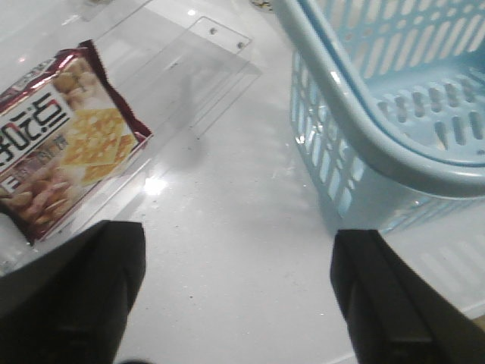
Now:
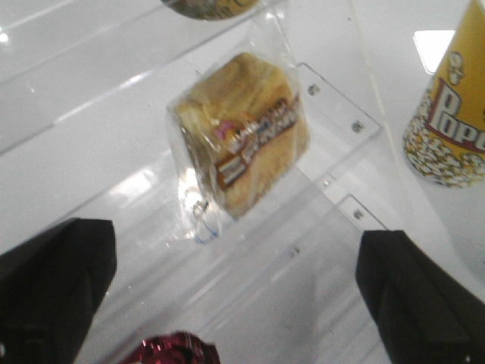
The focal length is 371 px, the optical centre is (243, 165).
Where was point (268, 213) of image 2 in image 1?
[152, 49]
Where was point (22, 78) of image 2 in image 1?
out of view
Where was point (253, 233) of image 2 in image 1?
[143, 62]
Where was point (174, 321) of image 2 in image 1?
hidden
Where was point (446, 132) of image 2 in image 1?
out of view
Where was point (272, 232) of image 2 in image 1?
[157, 59]
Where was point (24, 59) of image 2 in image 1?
out of view
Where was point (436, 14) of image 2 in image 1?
out of view
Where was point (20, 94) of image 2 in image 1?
out of view
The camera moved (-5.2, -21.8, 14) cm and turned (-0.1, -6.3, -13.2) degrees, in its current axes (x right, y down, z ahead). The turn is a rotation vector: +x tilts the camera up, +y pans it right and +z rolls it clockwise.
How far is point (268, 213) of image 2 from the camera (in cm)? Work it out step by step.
Same point in image 1: (152, 49)
Lens distortion: small
Without the rotation = (152, 49) rotated by (0.1, 6.3, 13.2) degrees = (222, 37)
Parallax in y = 37 - 213 = -176 px
Pixels from centre = 37 - 165 = -128 px
Depth = (focal length * move down - pixels from centre * move ahead) / parallax = (371 * (-21.8) - (-128) * 14) / (-176) = (-8087.8 - (-1792)) / (-176) = -6295.8 / (-176) = 35.8 cm
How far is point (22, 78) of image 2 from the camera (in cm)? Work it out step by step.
Same point in image 1: out of view, so can't triangulate
Estimated depth: about 44.2 cm
